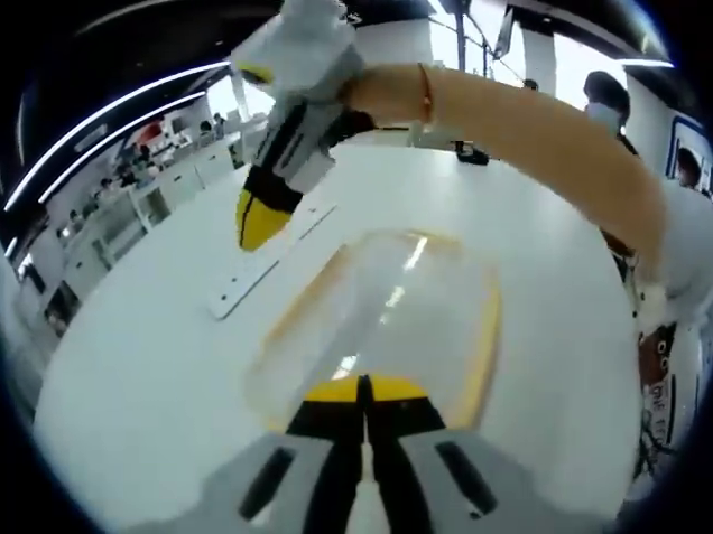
<question>What distance separates the point at <238, 146> from the camera?</question>
<answer>The camera sees the point at <238, 146> at a depth of 219.6cm.</answer>
<question>What distance separates the point at <457, 217> from the camera?</question>
<answer>The camera sees the point at <457, 217> at a depth of 37.9cm.</answer>
<question>What distance separates the point at <525, 218> from the camera?</question>
<answer>The camera sees the point at <525, 218> at a depth of 35.9cm.</answer>
<question>What distance separates the point at <320, 110> from the camera?</question>
<answer>The camera sees the point at <320, 110> at a depth of 12.4cm.</answer>
